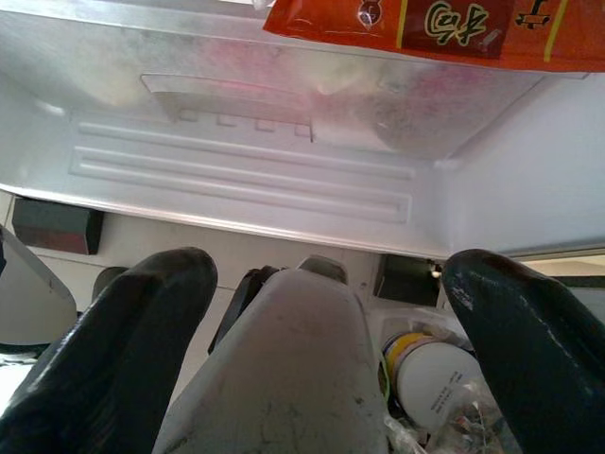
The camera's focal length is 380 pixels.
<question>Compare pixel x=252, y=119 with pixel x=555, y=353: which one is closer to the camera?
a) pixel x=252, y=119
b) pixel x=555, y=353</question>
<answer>b</answer>
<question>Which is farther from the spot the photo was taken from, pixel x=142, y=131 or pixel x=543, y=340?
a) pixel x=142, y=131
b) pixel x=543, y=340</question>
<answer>a</answer>
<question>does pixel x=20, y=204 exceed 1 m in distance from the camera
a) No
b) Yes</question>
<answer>a</answer>
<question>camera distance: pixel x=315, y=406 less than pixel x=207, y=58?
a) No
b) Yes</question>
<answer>b</answer>
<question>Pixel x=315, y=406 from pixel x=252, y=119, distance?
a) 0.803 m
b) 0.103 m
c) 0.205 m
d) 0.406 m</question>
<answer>d</answer>
